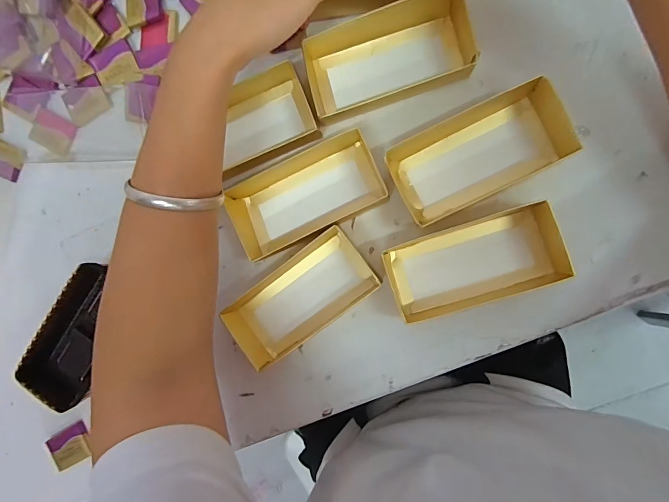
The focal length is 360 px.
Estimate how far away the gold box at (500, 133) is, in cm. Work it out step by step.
Edge pixels: (397, 191), (566, 110)
Actual size ≈ 13.5 cm
Size in pixels = √((566 - 397)² + (191 - 110)²) = 187 px
Distance from the camera = focal length · actual size / size in pixels = 360 · 13.5 / 187 = 26.0 cm
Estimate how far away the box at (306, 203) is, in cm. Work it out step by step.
Edge pixels: (234, 228), (374, 161)
Actual size ≈ 12.8 cm
Size in pixels = √((374 - 234)² + (228 - 161)²) = 155 px
Distance from the camera = focal length · actual size / size in pixels = 360 · 12.8 / 155 = 29.7 cm
